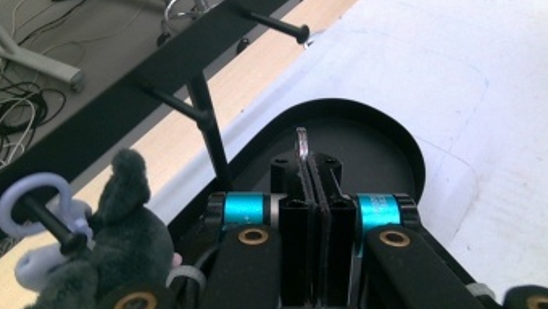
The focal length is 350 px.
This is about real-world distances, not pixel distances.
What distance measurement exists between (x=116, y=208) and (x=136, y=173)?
0.069 ft

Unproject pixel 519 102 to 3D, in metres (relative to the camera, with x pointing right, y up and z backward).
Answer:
(0.259, 0.055, -0.371)

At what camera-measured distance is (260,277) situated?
59 millimetres

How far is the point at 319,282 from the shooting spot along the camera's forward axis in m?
0.09

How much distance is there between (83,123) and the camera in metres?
0.14

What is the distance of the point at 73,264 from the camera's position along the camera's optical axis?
0.511 feet

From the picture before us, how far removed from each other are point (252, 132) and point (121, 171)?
0.21m

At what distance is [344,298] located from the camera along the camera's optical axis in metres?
0.09

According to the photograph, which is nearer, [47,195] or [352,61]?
[47,195]

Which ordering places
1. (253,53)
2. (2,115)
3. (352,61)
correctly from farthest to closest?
(2,115) > (253,53) > (352,61)

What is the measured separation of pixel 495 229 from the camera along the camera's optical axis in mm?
294

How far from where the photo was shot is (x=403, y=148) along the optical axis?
0.34 metres

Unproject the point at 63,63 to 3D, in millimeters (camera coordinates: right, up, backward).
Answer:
(-839, 363, -1386)

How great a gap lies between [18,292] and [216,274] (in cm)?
35.2

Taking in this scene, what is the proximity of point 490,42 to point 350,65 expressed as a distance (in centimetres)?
17.3

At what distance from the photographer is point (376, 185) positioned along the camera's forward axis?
32.4 centimetres

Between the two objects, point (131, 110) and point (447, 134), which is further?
point (447, 134)
